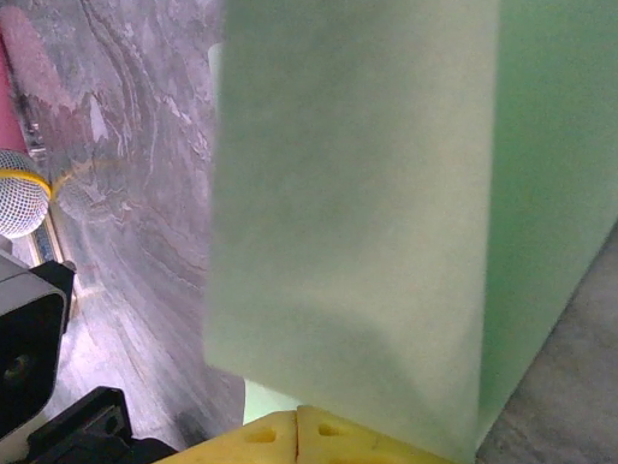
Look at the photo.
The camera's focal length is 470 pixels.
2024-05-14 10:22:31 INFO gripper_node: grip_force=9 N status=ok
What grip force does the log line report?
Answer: 9 N
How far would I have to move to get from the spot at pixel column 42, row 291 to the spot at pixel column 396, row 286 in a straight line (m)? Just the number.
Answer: 0.085
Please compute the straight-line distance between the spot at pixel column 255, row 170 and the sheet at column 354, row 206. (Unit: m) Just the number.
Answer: 0.029
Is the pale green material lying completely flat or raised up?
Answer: Partly raised up
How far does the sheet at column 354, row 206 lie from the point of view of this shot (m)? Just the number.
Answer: 0.075
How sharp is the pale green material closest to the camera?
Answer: It looks soft and somewhat blurry, especially along its edges.
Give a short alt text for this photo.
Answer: Pale green sheets above a marbled grey surface
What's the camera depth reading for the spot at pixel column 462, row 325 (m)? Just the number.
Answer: 0.063
